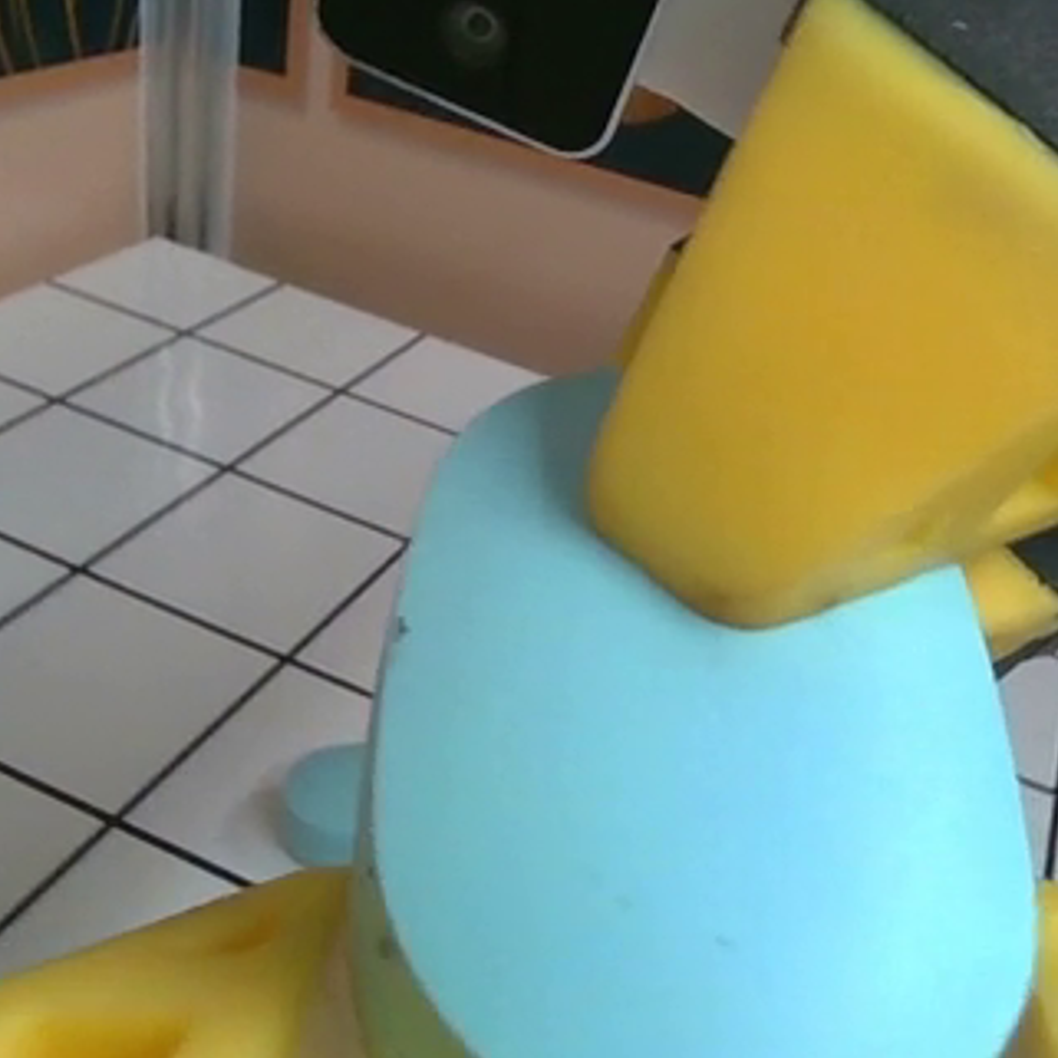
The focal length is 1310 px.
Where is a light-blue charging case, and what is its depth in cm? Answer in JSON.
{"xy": [697, 944], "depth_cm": 6.8}
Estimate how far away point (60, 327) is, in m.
0.70
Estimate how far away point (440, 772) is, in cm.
7.2
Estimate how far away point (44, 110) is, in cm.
73.3
